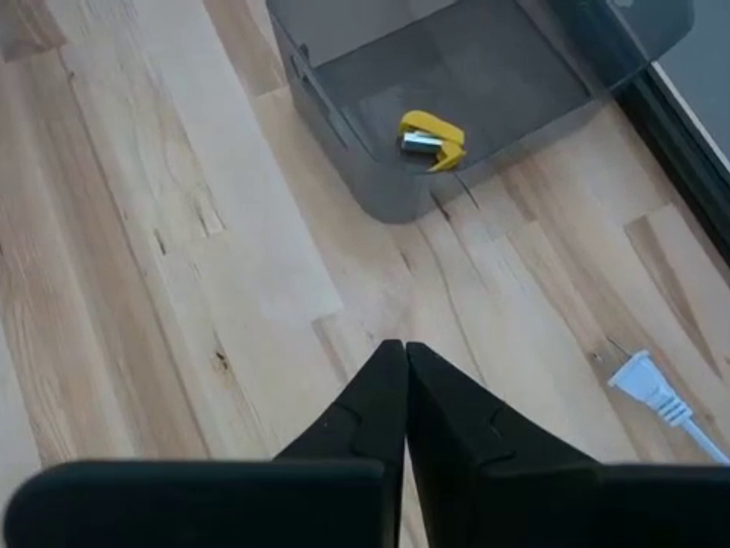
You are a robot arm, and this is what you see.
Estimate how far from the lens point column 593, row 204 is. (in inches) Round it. Approx. 12 inches.
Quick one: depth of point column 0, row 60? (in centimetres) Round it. Approx. 31 centimetres.
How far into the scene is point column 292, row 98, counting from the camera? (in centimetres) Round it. Approx. 31 centimetres.
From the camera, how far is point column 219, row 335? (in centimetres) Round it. Approx. 27 centimetres.
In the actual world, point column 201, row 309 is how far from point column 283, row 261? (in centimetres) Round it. Approx. 5 centimetres.
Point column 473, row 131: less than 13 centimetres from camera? No.
